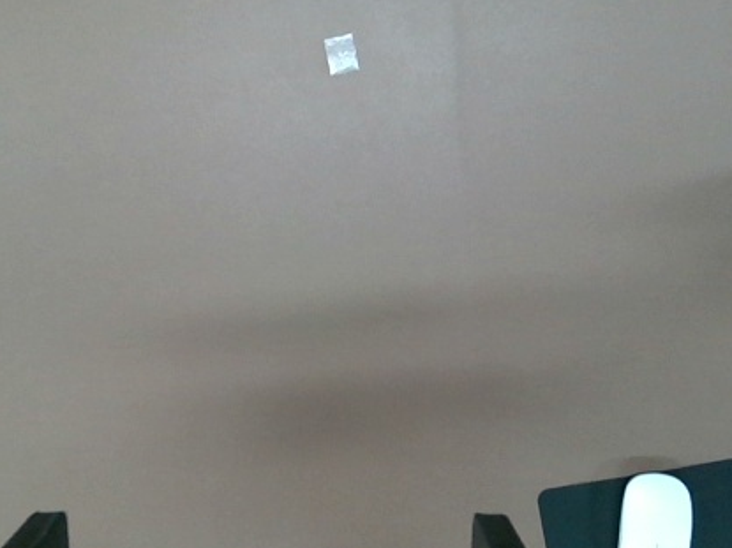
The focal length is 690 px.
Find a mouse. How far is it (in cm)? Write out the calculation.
Position in the image: (655, 527)
Endpoints: (619, 530), (689, 535)
Size in the image = √((689 - 619)² + (535 - 530)²) = 70 px
True size ≈ 6.0 cm
Depth = focal length · true size / size in the image = 690 · 6.0 / 70 = 59.1 cm
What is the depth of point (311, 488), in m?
0.63
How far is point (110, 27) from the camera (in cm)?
57.7
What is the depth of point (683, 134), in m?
0.55
